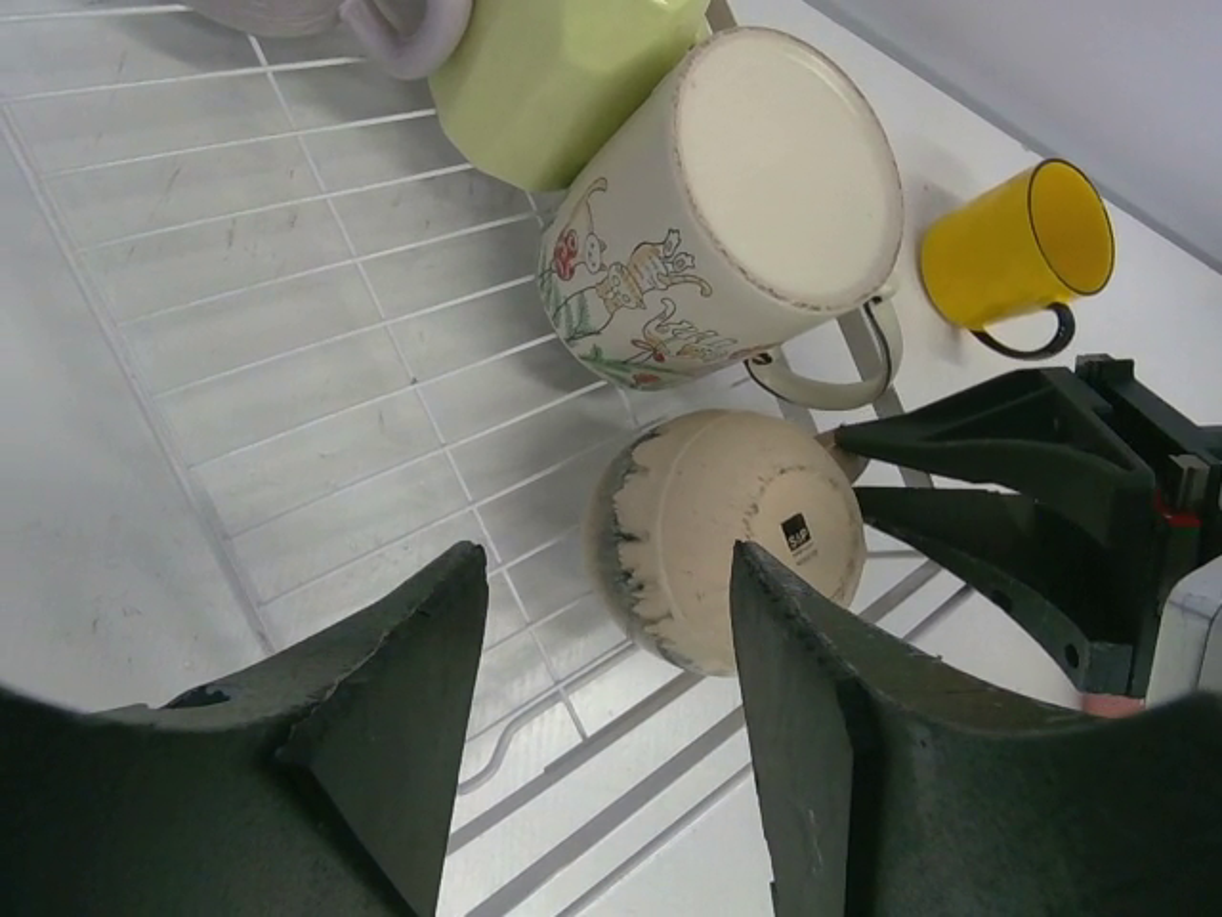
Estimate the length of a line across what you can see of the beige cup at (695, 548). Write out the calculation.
Real size ≈ 9.7 cm
Edge pixels: (607, 604), (836, 462)
Size in pixels = sqrt((836 - 607)^2 + (604 - 462)^2) = 269 px
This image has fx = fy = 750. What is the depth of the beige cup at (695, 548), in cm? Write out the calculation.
Distance from the camera = focal length * real size / size in pixels = 750 * 9.7 / 269 = 27.0 cm
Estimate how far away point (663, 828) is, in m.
0.361
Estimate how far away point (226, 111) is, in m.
0.312
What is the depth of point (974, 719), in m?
0.064
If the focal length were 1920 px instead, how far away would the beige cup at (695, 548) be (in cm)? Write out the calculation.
Distance from the camera = focal length * real size / size in pixels = 1920 * 9.7 / 269 = 69.2 cm
